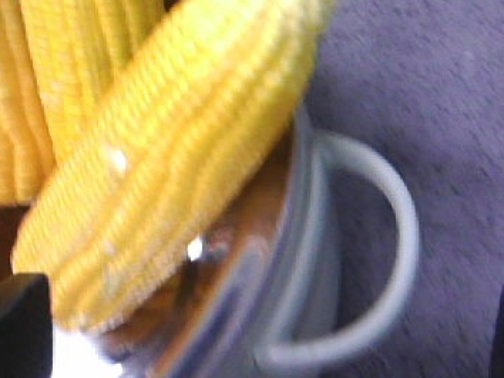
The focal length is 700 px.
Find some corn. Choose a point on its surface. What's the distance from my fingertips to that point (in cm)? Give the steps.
Where the fingertips would meet: at (281, 329), depth ~ 12.0 cm
Corn: at (205, 98), depth ~ 18.7 cm
Ahead = object depth - fingertip depth = 18.7 - 12.0 = 6.7 cm
Right of the fingertips ~ -2.0 cm
Down from the fingertips ~ -4.5 cm
Distance = sqrt(ahead**2 + right**2 + down**2) = sqrt(6.7**2 + (-2.0)**2 + (-4.5)**2) = 8.3 cm
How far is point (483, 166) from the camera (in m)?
0.356
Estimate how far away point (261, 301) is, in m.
0.201
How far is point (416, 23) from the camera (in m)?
0.407
